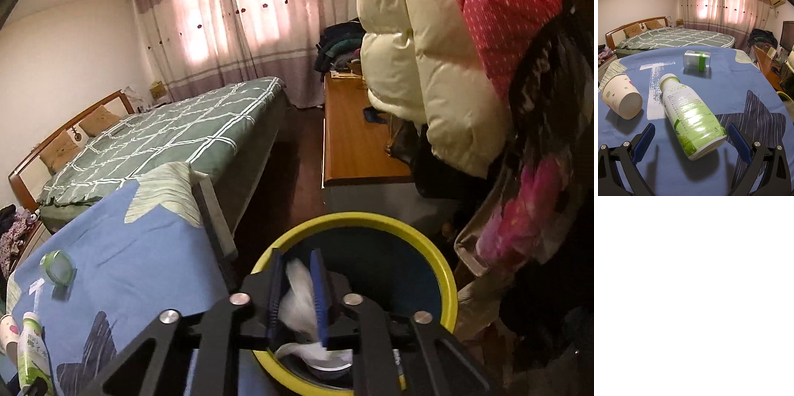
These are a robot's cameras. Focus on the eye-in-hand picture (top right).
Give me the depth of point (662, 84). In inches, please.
About 6 in.
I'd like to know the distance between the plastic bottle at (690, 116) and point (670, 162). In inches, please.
About 3 in.
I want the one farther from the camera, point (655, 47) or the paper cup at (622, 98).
Point (655, 47).
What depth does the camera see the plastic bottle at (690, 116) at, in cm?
About 10 cm.
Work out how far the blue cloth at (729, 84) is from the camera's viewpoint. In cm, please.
About 22 cm.
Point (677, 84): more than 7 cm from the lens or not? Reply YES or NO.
YES.
